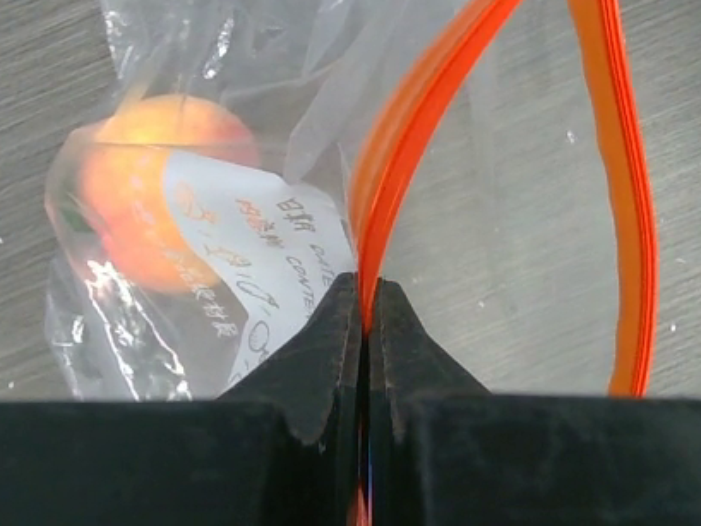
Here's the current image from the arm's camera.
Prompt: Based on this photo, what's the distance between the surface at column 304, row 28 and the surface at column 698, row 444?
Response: approx. 31.6 cm

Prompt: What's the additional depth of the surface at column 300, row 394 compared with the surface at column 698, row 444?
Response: approx. 5.2 cm

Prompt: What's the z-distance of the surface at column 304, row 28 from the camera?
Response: approx. 32.2 cm

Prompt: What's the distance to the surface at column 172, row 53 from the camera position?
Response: approx. 32.3 cm

